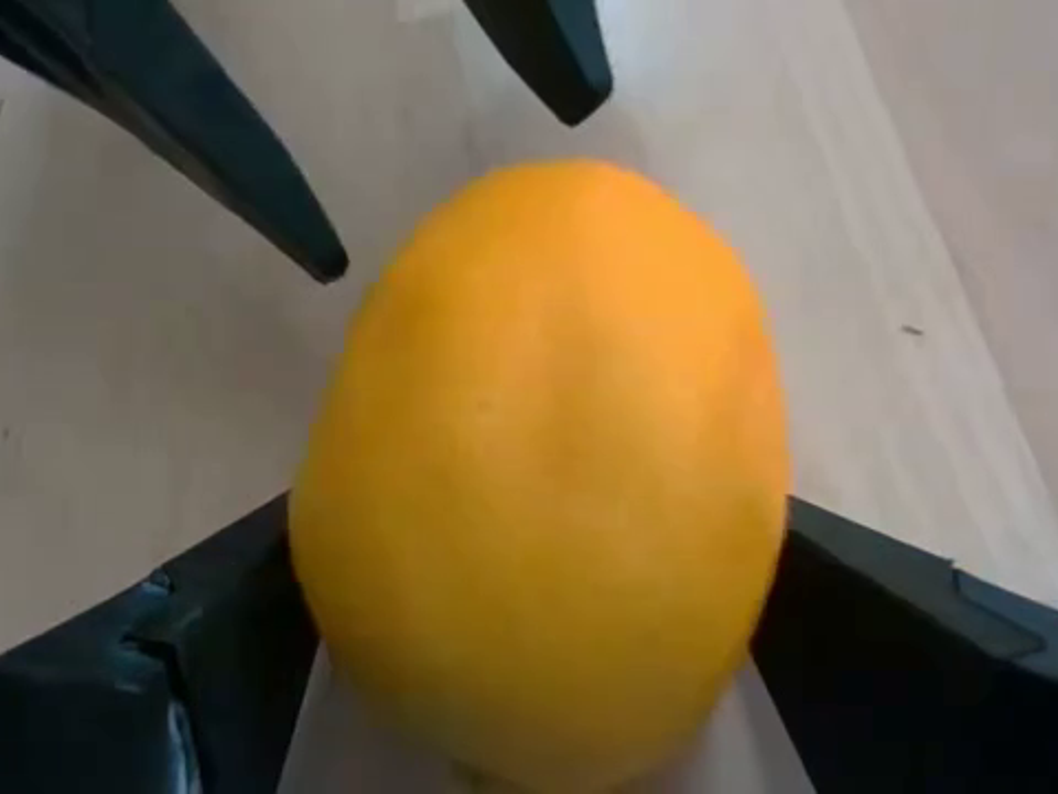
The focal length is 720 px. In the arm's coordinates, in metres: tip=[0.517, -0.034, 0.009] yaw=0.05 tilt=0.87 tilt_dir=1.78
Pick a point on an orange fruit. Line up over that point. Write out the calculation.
Orange fruit: at (543, 464)
Where the gripper would land: (517, 516)
Error right in the picture ≈ 0.007 m
Error up in the picture ≈ -0.008 m, after correcting for the viewing angle (in raw pixels, the point is above the landing spot)
Picture right, in the arm's axes = (cos(yaw), sin(yaw)) = (cos(0.05), sin(0.05)) = (0.999, 0.050)
Picture up, in the arm's axes = (-sin(yaw), cos(yaw)) = (-0.050, 0.999)
Move = error right × picture right + error up × picture up = 0.007 × (0.999, 0.050) + (-0.008) × (-0.050, 0.999) = (0.007, -0.008) m
Goal = tip + move = (0.517, -0.034) + (0.007, -0.008) = (0.524, -0.042) m
Length of the move = √(0.007² + (-0.008)²) = 0.011 m
Lined up before moving (within 0.02 m)? 0.011 < 0.02, so yes
